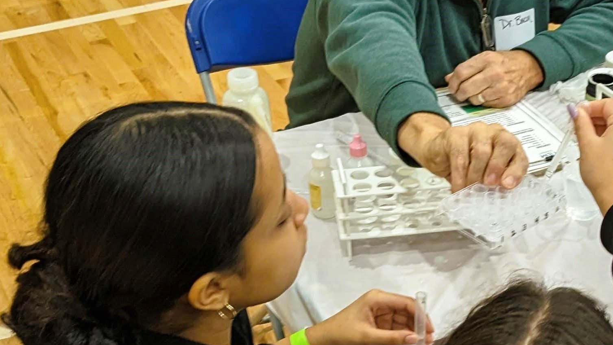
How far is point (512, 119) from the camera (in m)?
1.665
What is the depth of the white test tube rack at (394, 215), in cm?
141.3
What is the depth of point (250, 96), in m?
1.703
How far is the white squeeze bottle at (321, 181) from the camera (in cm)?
145.7
